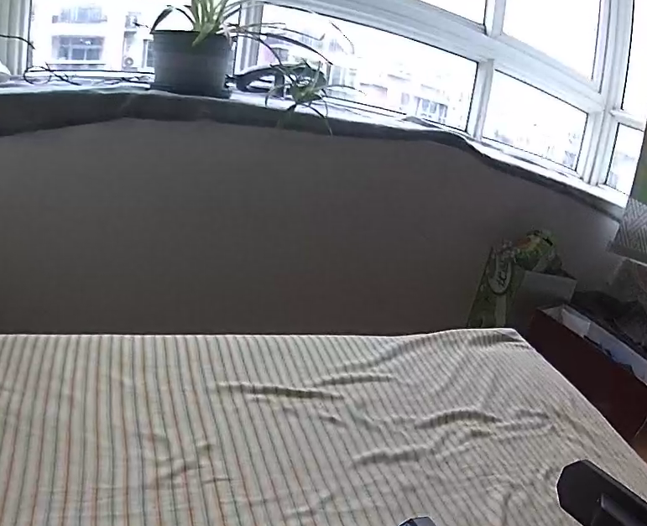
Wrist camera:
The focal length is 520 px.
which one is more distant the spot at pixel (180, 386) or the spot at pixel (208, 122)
spot at pixel (208, 122)

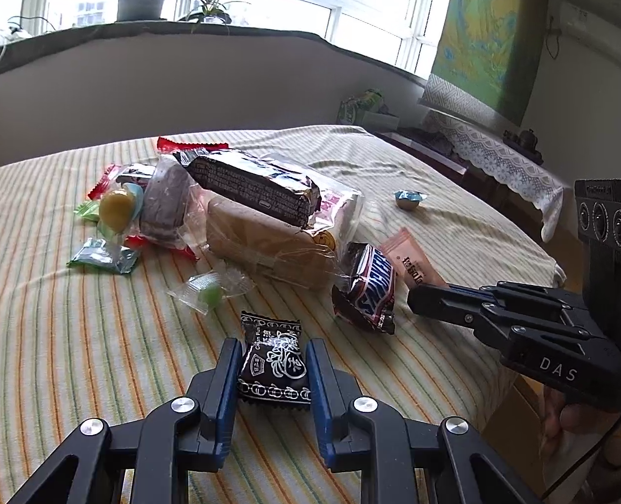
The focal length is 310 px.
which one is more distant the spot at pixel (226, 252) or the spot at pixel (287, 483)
spot at pixel (226, 252)

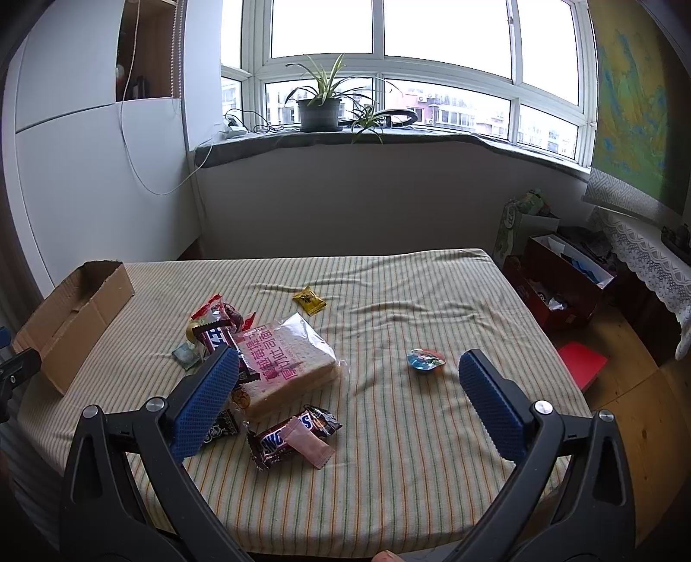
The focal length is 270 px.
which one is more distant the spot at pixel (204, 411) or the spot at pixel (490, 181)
spot at pixel (490, 181)

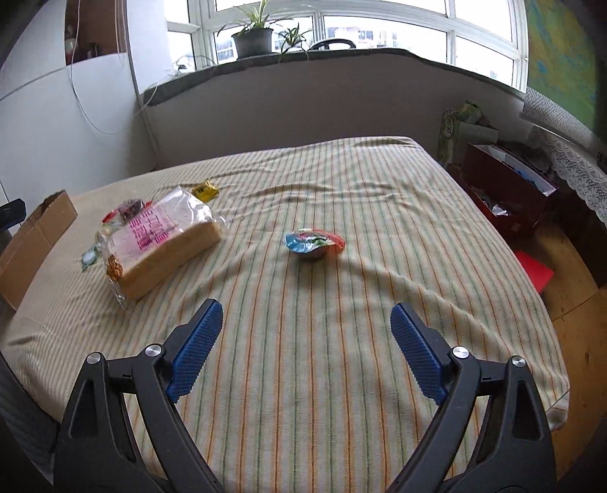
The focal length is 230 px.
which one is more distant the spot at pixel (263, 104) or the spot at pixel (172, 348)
spot at pixel (263, 104)

